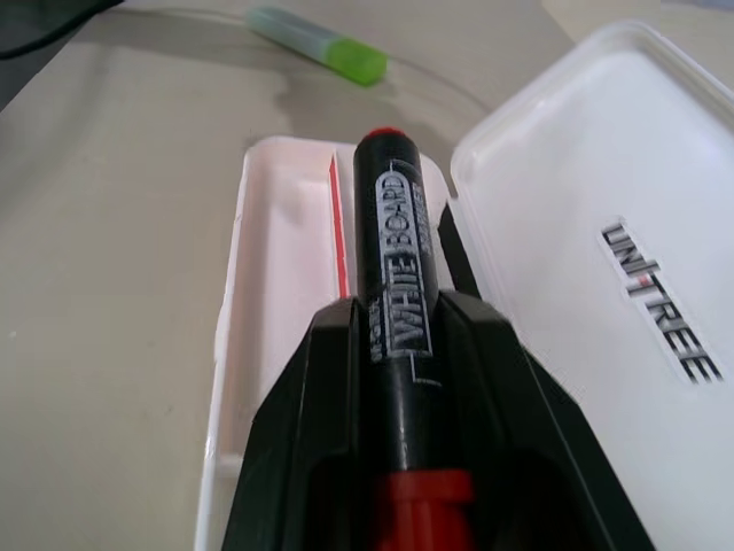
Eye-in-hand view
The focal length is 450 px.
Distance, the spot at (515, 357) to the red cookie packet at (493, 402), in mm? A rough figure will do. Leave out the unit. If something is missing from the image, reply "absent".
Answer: absent
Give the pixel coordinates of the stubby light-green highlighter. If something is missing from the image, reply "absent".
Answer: (318, 45)
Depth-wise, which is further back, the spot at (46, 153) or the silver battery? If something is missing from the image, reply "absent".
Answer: absent
